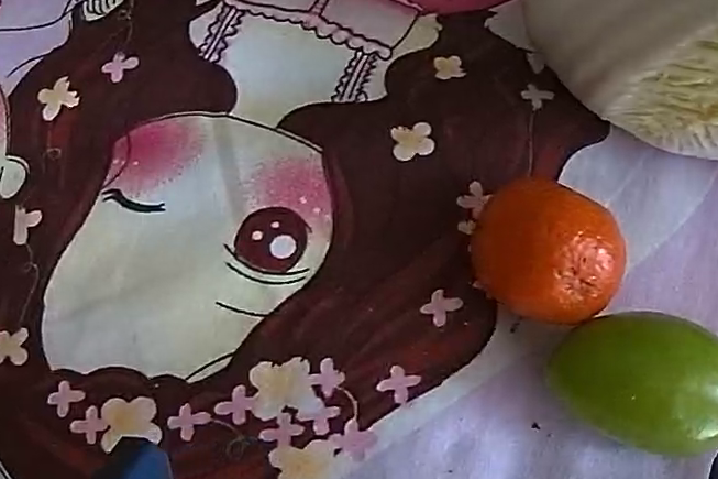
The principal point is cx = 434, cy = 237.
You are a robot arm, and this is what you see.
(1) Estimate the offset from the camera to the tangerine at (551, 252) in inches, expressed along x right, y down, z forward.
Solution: (1.1, 0.0, 6.3)
